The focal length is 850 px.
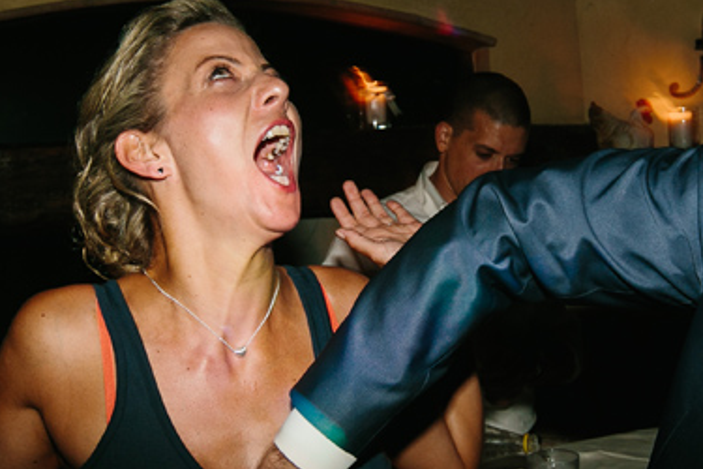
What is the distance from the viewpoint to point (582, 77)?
17.2ft

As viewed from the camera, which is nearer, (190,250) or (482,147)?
(190,250)

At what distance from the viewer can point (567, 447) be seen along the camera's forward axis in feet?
9.05

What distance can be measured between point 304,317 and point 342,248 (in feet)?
6.31

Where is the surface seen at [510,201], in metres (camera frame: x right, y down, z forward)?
(0.28, -0.06, 1.45)

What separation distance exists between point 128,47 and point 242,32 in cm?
24

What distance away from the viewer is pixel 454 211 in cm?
148

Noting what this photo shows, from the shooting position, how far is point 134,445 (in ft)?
5.22

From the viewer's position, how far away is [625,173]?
1414 millimetres

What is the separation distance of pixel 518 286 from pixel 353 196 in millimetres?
574

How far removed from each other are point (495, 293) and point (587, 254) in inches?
6.7

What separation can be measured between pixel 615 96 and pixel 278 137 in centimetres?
399

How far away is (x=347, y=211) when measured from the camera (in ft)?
6.47

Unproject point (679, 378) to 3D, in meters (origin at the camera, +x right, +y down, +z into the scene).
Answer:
(0.49, 0.21, 1.24)

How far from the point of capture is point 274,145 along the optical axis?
1.84 metres

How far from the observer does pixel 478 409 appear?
1906 mm

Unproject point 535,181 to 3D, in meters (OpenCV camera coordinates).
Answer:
(0.32, -0.09, 1.47)

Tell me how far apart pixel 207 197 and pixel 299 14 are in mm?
3286

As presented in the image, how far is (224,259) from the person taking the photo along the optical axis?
1.79 m
